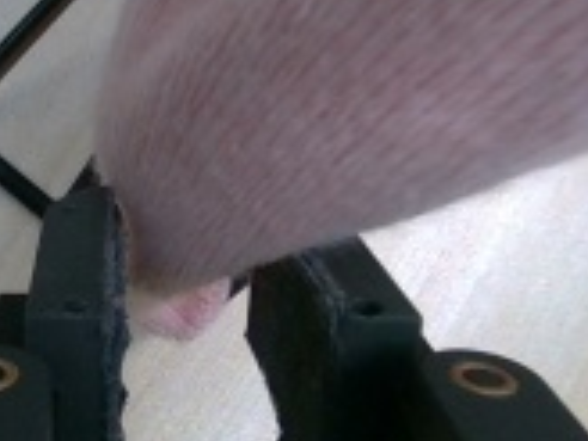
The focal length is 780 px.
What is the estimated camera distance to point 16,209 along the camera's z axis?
0.149 metres

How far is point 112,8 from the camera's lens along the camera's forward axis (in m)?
0.163

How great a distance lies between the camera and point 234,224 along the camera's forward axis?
0.070 metres

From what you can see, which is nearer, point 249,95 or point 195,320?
point 249,95

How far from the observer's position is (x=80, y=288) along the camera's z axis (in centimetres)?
7.3

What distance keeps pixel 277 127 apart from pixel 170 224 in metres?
0.021

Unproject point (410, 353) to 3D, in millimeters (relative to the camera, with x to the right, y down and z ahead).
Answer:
(11, 13, 80)

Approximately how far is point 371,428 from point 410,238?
0.321 ft

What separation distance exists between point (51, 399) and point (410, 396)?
0.111 ft

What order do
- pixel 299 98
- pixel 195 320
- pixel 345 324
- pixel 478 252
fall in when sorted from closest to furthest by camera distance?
1. pixel 299 98
2. pixel 345 324
3. pixel 195 320
4. pixel 478 252

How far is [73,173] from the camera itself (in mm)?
155

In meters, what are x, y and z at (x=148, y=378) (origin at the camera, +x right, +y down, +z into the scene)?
(-0.029, 0.032, 0.154)

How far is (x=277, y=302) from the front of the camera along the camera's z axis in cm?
9.6

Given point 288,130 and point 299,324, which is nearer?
point 288,130

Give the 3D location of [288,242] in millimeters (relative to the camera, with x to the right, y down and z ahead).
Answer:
(-1, 2, 71)

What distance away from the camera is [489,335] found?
180 mm

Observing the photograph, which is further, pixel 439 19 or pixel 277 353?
pixel 277 353

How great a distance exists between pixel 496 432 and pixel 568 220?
131 millimetres

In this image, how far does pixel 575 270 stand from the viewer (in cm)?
18.9

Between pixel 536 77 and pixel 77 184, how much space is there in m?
0.103

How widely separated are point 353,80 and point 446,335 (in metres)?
0.121

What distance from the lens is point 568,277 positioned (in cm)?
18.8

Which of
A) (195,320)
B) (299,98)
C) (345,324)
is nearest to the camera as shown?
(299,98)
